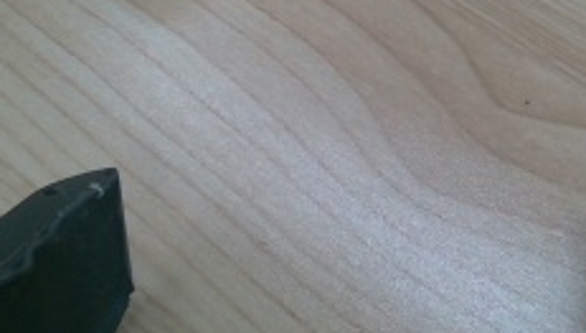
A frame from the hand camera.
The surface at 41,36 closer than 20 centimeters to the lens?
Yep.

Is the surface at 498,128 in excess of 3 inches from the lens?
Yep.

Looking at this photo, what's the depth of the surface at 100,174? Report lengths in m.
0.085 meters.

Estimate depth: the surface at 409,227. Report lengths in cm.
10.6 centimeters.

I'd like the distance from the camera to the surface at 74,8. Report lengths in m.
0.135 meters.

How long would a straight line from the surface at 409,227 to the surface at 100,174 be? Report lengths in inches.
2.2 inches.

